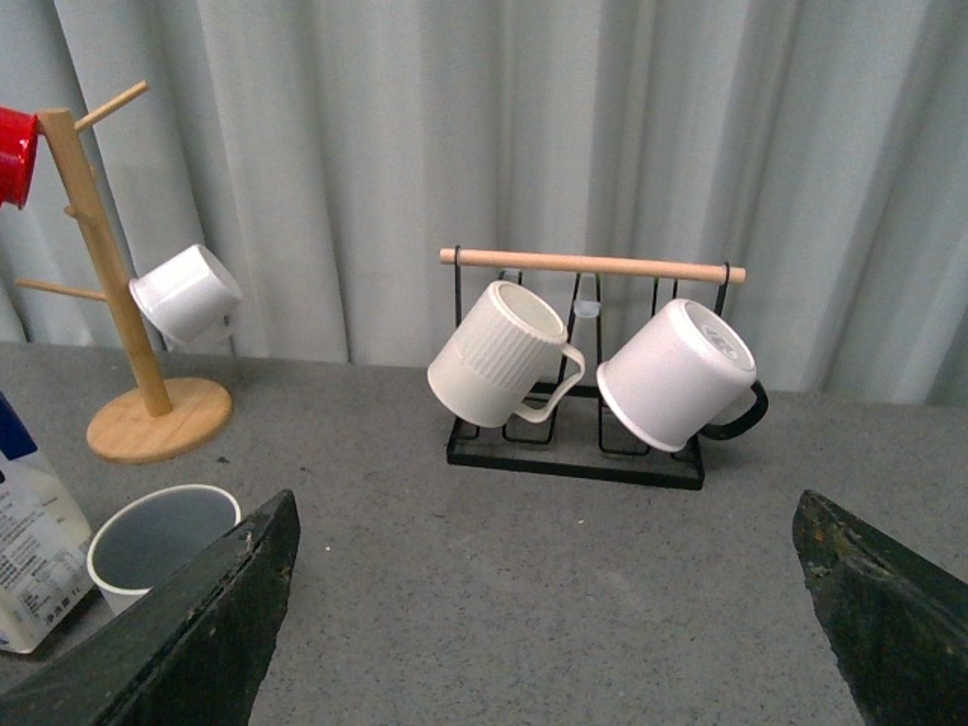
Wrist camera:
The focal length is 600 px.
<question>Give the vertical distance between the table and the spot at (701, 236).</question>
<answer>0.164 m</answer>
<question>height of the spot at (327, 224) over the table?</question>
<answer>0.161 m</answer>
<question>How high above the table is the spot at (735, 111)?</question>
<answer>0.277 m</answer>
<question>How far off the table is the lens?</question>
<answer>0.351 m</answer>
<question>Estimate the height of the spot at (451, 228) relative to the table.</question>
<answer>0.165 m</answer>
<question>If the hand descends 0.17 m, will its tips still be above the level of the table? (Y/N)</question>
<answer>Y</answer>
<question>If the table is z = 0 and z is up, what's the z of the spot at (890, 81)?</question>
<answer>0.304 m</answer>
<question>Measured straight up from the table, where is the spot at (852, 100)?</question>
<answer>0.288 m</answer>
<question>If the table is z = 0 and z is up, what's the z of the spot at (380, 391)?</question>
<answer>0.000 m</answer>
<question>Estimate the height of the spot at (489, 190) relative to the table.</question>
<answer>0.199 m</answer>
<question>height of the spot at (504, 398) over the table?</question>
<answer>0.082 m</answer>
